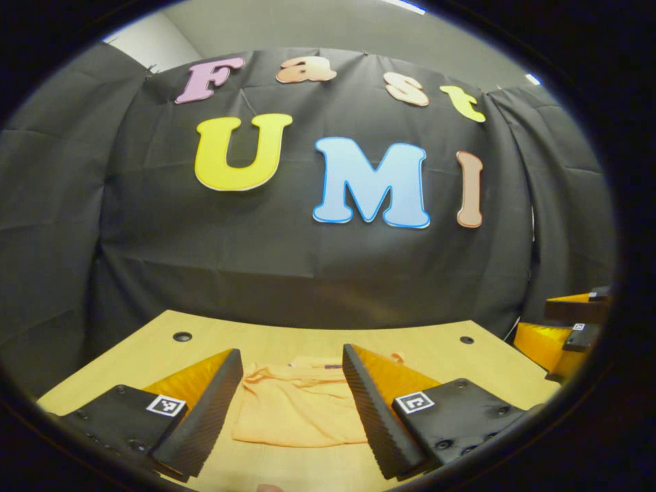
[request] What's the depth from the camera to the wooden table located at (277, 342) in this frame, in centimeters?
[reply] 55.0 cm.
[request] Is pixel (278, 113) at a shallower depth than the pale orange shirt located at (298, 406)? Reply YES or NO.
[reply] NO.
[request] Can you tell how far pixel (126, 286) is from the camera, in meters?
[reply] 0.589 m.
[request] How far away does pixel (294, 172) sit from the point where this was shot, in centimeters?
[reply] 63.2 cm.
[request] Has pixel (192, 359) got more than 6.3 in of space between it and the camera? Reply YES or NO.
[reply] YES.
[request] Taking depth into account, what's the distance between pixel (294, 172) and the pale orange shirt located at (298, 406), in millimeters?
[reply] 689 mm.
